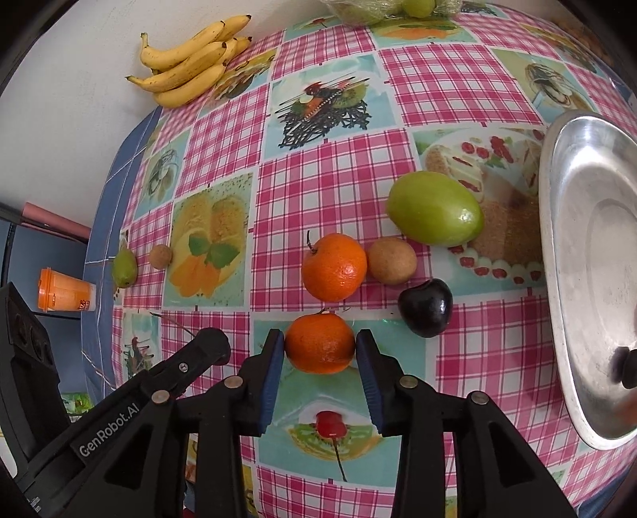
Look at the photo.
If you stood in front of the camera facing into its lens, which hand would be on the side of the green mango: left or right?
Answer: left
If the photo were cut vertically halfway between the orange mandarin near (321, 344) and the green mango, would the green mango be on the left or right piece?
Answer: right
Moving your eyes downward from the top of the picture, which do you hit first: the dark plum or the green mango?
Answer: the green mango
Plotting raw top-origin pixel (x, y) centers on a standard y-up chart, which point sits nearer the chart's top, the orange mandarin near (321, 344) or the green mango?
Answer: the orange mandarin
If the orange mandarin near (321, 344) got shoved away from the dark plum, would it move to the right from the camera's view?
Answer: no
